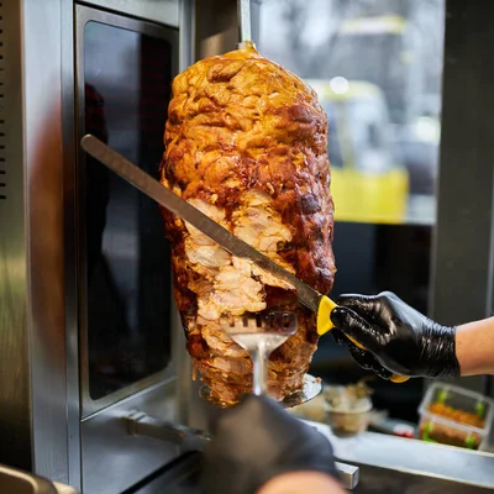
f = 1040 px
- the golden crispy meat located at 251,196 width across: 0.21 m
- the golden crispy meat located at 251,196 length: 0.43 m
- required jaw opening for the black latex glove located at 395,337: 0.10 m
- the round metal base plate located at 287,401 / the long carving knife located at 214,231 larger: the long carving knife
